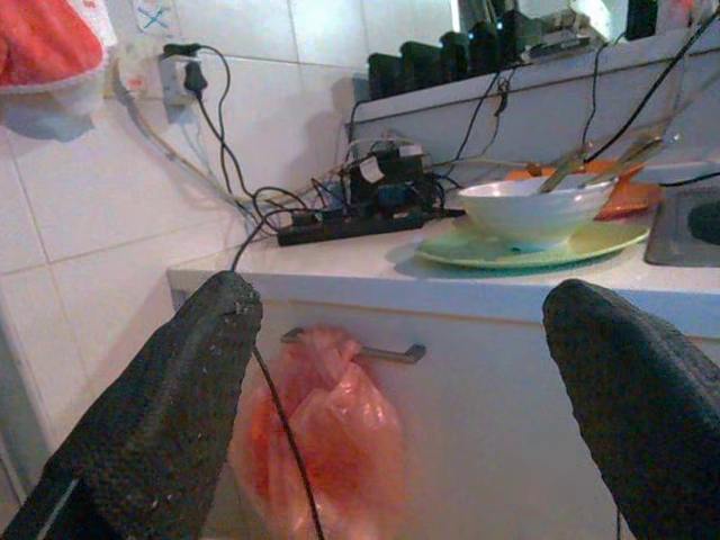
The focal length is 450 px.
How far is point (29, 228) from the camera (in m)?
0.569
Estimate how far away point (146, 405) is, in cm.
6.1
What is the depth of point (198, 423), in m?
0.069
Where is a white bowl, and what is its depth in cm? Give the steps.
Position in the image: (568, 205)
Endpoints: (472, 221), (602, 206)
Apparent size = √((602 - 472)² + (221 - 206)²) = 131 px
True size ≈ 12.4 cm
Depth = focal length × true size / apparent size = 450 × 12.4 / 131 = 42.6 cm
